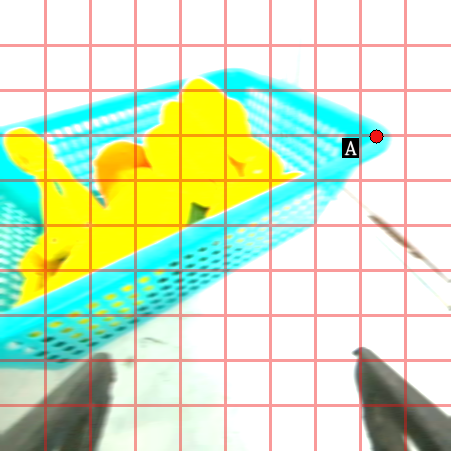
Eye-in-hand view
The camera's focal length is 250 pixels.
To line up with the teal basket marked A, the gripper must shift right.
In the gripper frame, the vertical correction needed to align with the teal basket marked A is 5.2 centimetres up.
